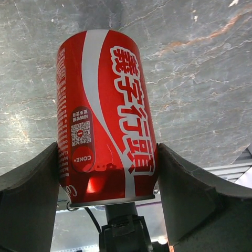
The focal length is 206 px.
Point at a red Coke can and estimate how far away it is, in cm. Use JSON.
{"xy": [102, 109], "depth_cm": 11.9}
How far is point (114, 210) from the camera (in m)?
0.381
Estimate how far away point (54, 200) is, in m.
0.117
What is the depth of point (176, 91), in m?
0.267
